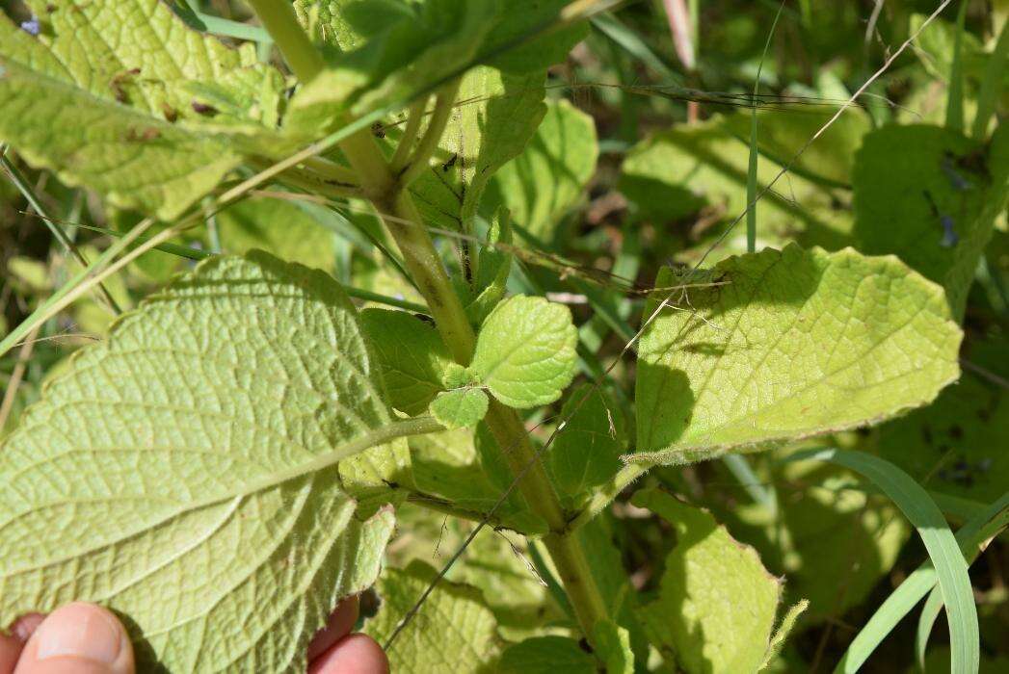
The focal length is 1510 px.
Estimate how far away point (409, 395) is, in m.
0.30
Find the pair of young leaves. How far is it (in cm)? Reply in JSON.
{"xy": [495, 366], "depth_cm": 27.7}
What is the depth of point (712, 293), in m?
0.30
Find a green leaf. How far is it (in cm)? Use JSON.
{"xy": [784, 350], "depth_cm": 29.4}
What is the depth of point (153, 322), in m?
0.27
